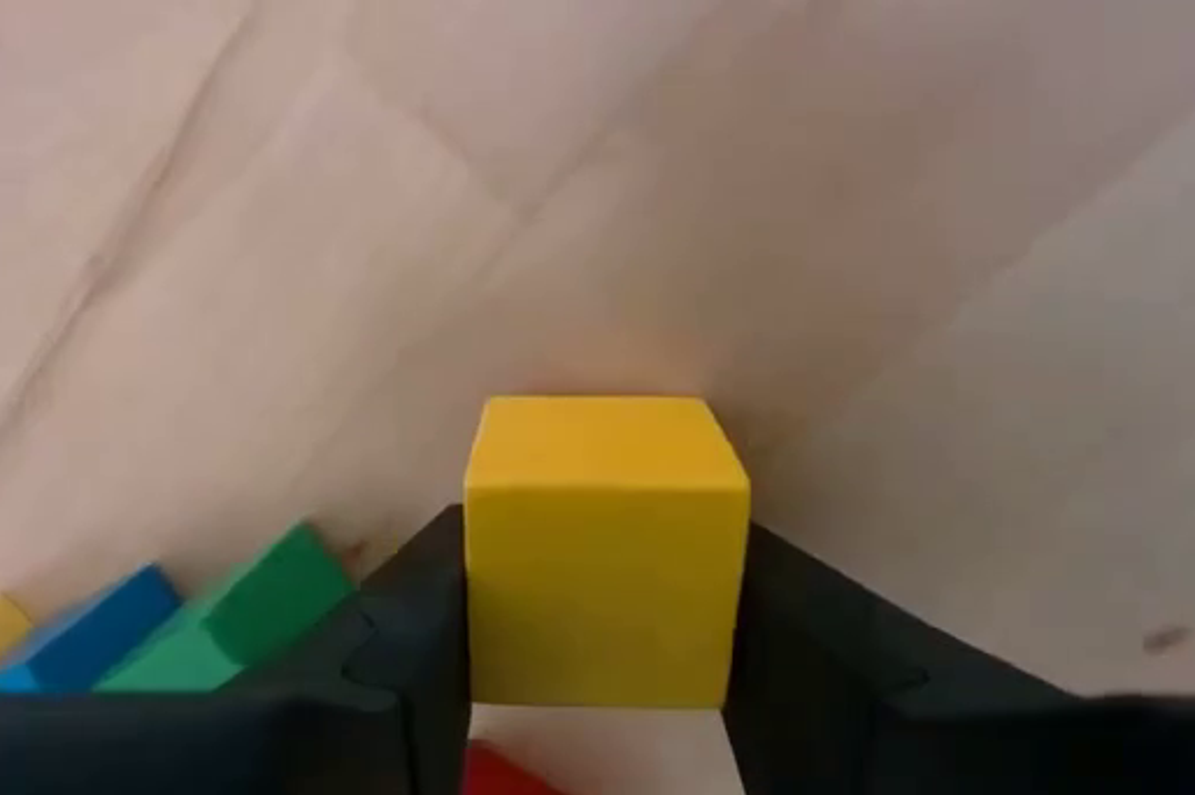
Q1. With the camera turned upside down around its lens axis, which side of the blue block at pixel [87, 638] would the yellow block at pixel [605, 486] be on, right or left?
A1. Left.

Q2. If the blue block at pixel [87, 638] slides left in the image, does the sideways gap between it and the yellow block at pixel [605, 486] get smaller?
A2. No.

